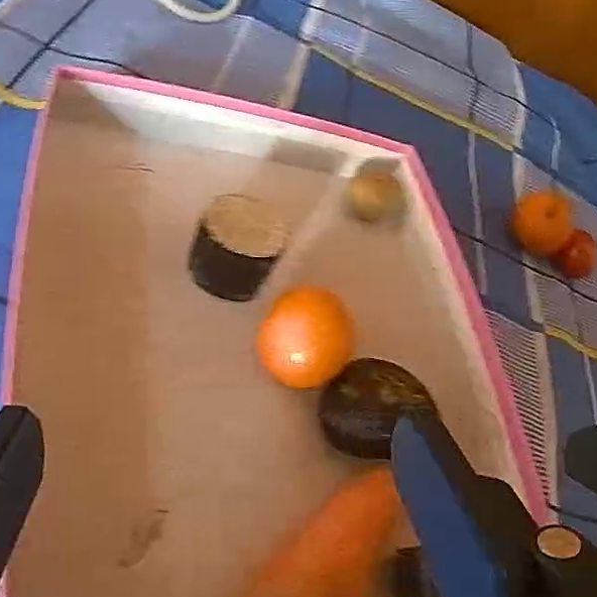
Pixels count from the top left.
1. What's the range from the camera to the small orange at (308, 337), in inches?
8.3
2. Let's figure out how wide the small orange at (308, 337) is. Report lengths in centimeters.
3.6
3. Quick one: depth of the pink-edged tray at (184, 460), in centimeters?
19.5
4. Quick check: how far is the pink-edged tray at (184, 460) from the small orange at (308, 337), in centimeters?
5.9
